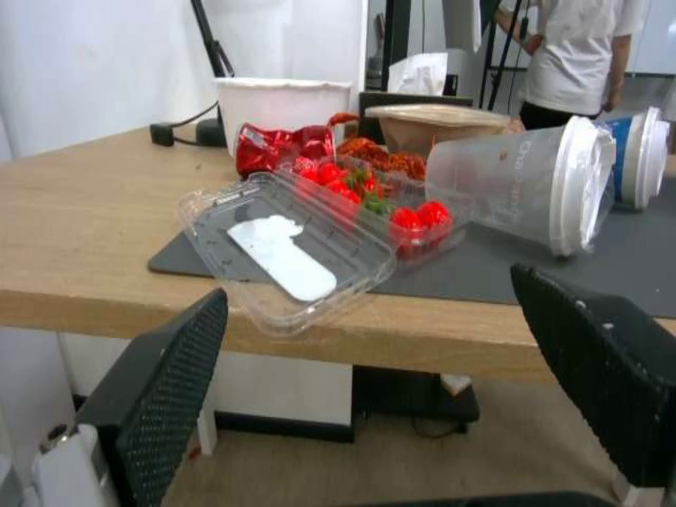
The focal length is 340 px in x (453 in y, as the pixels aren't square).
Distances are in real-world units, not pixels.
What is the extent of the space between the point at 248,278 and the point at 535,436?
1.193 m

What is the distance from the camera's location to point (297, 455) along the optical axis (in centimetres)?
101.1

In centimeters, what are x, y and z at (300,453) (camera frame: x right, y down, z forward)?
(-11.9, 42.9, 101.6)

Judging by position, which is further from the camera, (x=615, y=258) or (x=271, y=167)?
(x=271, y=167)

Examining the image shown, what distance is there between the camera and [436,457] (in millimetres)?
1029

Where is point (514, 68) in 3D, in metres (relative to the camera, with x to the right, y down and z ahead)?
(1.156, -0.965, 2.259)

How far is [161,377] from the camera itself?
7.8 cm

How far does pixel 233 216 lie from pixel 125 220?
0.101 metres

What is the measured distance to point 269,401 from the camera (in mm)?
1033

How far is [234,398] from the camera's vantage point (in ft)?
3.401

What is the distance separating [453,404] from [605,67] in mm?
1362

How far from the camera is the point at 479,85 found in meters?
2.489

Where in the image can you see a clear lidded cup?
(527,189)

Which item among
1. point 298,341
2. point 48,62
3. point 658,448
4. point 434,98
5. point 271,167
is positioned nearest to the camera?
point 658,448

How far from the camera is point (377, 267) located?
0.711 ft

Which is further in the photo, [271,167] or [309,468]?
[309,468]

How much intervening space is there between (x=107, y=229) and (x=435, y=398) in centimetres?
103.1

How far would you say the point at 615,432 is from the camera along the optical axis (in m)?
0.074
